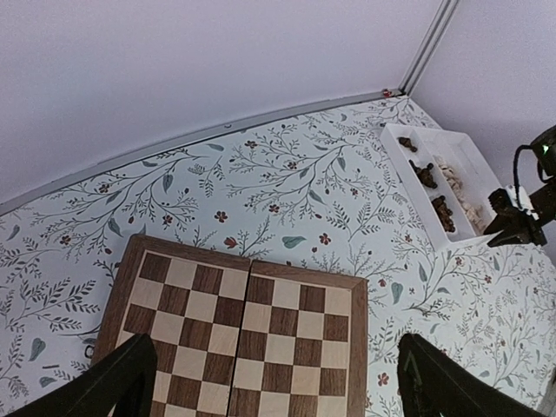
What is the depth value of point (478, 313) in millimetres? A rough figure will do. About 370 mm
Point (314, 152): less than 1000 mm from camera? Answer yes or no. Yes
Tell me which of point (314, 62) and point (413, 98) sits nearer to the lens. Point (314, 62)
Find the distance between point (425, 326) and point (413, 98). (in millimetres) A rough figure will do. About 652 mm
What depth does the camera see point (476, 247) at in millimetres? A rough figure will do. About 448 mm
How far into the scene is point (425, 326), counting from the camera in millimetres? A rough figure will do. About 345 mm
